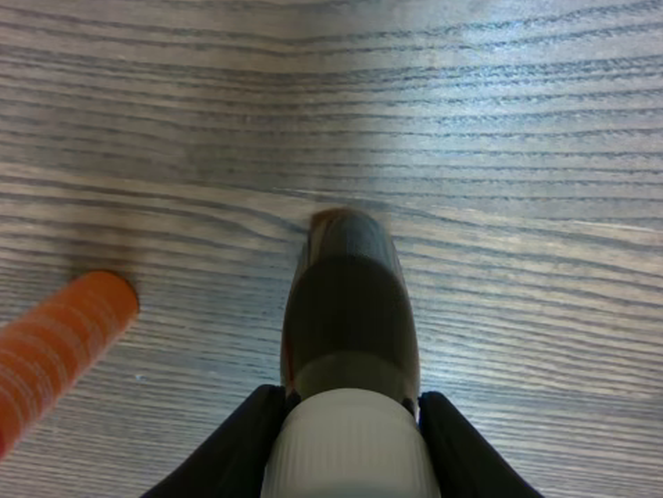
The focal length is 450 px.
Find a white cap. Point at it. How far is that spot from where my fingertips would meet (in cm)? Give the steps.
Where the fingertips would meet: at (344, 408), depth: about 9.5 cm
White cap: at (348, 448), depth: about 6.9 cm
Forward = object depth - fingertip depth = 6.9 - 9.5 = -2.6 cm
Right of the fingertips: about 0.1 cm
Down from the fingertips: about -0.3 cm
Total distance = sqrt(forward^2 + right^2 + down^2) = sqrt((-2.6)^2 + 0.1^2 + (-0.3)^2) = 2.6 cm
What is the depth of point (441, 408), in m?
0.082
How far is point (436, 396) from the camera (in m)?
0.087
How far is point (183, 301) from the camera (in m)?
0.177
